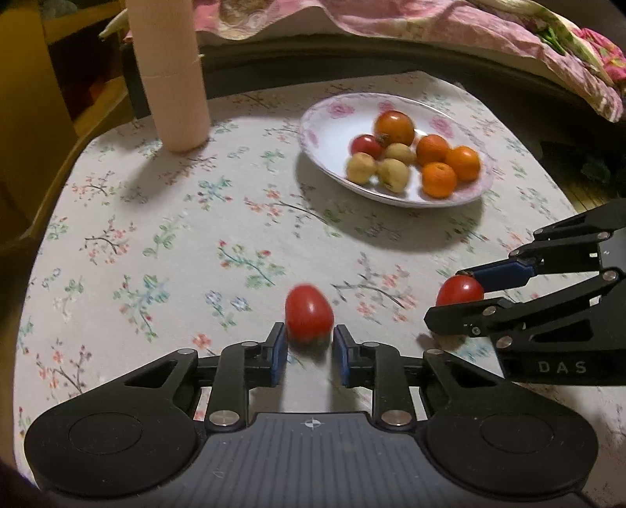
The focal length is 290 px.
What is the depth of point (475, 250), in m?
0.216
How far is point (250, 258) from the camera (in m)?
0.206
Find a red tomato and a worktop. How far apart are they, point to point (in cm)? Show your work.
Red tomato: at (309, 315), depth ≈ 15.7 cm
Worktop: at (176, 242), depth ≈ 21.0 cm
Gap in the image plane ≈ 11.3 cm
Depth gap = 21.0 - 15.7 = 5.3 cm
Distance = √(gap in the image plane² + depth gap²) = √(11.3² + 5.3²) = 12.5 cm
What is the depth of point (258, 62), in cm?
30.4
